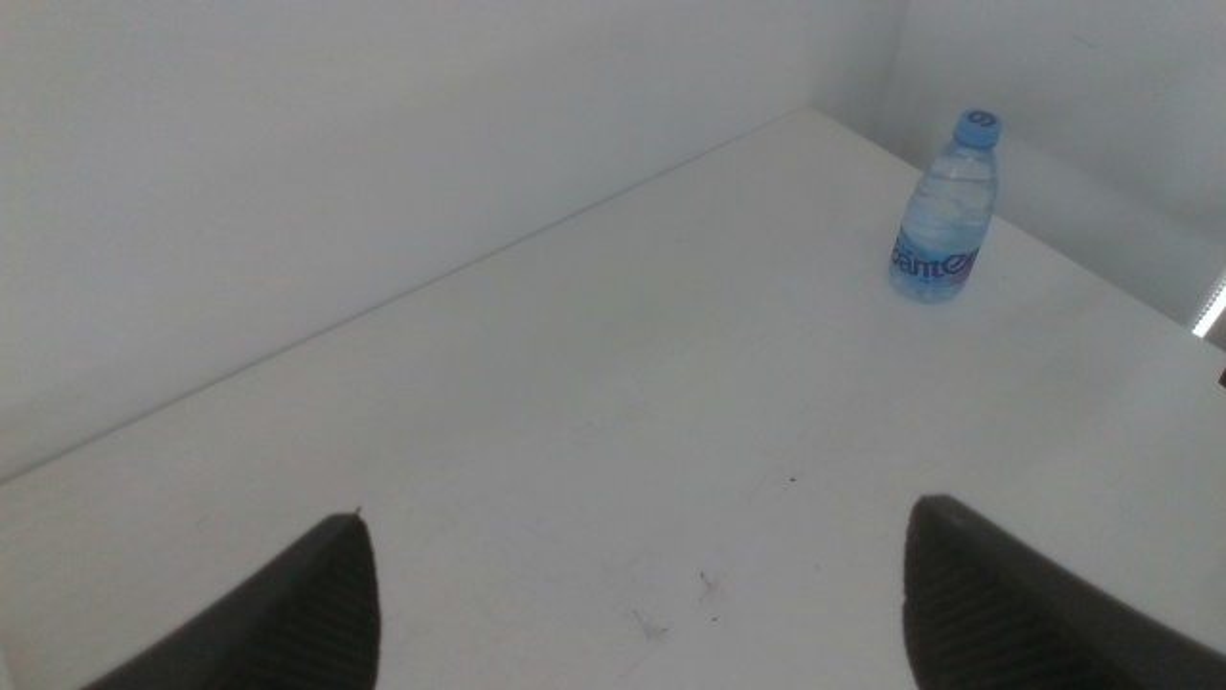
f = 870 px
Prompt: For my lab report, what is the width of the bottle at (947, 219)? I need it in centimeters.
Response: I'd estimate 6.4 cm.

